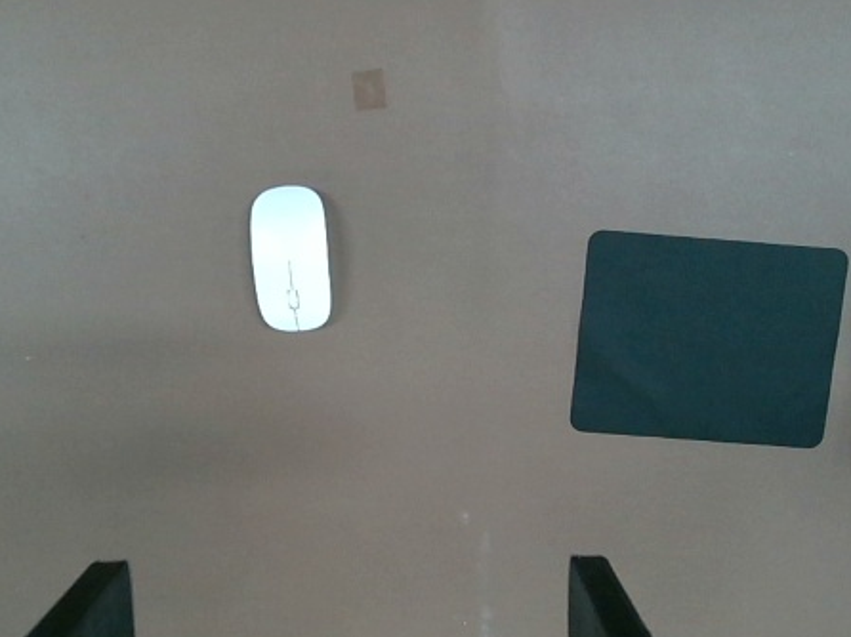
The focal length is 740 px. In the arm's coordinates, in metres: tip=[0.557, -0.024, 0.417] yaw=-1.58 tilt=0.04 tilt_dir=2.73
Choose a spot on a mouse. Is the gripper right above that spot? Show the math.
Mouse: at (290, 264)
Spot straight below the gripper: (397, 304)
Error right in the picture ≈ -0.081 m
Error up in the picture ≈ 0.033 m
Picture right, in the arm's axes = (cos(yaw), sin(yaw)) = (cos(-1.58), sin(-1.58)) = (-0.009, -1.000)
Picture up, in the arm's axes = (-sin(yaw), cos(yaw)) = (1.000, -0.009)
Move = error right × picture right + error up × picture up = -0.081 × (-0.009, -1.000) + 0.033 × (1.000, -0.009) = (0.034, 0.081) m
Goal = tip + move = (0.557, -0.024) + (0.034, 0.081) = (0.591, 0.057) m
Length of the move = √(0.034² + 0.081²) = 0.088 m
Lined up (within 0.02 m)? 0.088 ≥ 0.02, so no
